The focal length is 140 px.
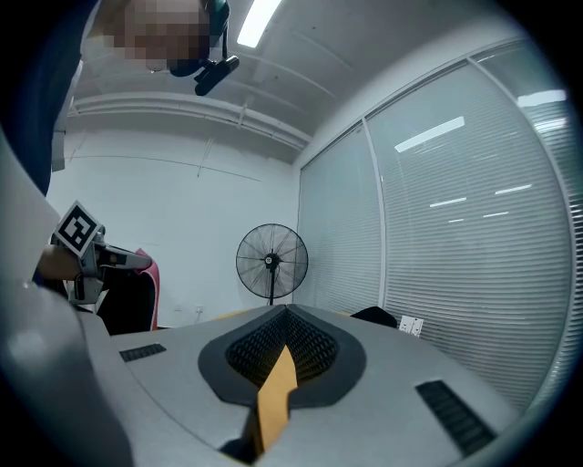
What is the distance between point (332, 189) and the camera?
47.77 inches

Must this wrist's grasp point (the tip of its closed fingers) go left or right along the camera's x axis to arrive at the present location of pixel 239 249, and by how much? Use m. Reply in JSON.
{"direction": "left", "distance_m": 0.498}

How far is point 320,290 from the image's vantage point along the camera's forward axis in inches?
46.81

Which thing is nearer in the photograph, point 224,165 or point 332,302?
point 332,302

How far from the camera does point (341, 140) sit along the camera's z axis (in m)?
1.140

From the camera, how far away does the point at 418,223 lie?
0.577 metres

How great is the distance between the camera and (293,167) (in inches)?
75.43

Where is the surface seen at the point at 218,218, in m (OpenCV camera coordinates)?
(-0.819, -0.230, 1.447)

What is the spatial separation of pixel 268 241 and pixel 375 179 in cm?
107.4

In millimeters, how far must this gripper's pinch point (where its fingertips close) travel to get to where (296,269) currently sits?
1242

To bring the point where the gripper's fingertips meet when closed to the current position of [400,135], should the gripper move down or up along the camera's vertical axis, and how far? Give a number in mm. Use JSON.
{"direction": "up", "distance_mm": 740}

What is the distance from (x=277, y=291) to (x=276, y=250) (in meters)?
0.414

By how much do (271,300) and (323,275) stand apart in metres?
0.585

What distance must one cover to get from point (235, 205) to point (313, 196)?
0.911m

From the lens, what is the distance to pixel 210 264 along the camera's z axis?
1.366 metres

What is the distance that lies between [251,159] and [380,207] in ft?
5.494

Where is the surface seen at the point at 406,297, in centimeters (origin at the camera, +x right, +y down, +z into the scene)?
(62.4, 31.7, 57.8)

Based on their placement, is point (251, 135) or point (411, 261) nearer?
point (411, 261)

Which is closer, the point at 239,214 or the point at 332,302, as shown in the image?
the point at 332,302

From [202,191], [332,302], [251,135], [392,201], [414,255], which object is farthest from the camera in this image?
[251,135]

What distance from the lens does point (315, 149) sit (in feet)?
4.876

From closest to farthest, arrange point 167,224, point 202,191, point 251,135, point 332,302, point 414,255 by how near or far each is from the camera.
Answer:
point 414,255 → point 332,302 → point 167,224 → point 202,191 → point 251,135

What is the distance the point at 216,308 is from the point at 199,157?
5.950 feet

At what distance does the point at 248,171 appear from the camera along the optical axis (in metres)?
1.650

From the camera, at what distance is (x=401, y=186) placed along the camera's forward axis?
668 mm

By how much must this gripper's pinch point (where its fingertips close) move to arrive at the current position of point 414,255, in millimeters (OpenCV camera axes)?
(661, 37, 478)

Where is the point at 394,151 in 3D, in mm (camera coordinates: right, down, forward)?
(687, -573, 691)
